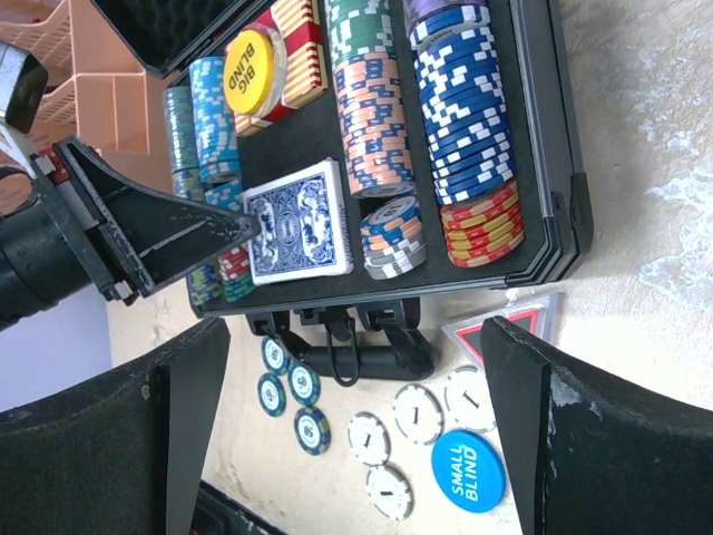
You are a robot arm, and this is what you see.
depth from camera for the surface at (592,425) 7.9 cm.
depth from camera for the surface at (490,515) 28.8 cm.
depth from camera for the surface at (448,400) 30.2 cm.
